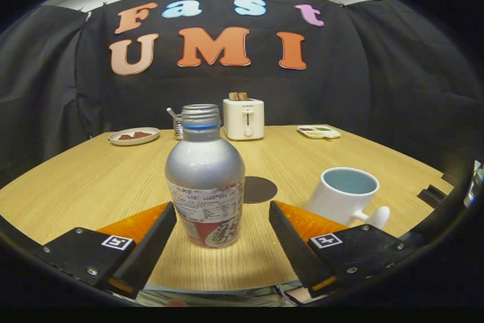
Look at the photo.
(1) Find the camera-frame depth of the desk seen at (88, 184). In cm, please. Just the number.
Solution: 30.2
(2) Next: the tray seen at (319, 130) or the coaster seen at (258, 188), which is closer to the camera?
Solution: coaster
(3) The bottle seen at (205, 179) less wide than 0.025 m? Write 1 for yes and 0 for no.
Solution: 0
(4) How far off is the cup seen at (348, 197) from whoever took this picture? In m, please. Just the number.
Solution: 0.127
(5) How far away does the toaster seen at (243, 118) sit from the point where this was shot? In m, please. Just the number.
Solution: 0.571
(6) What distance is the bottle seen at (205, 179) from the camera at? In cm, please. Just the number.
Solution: 12.8
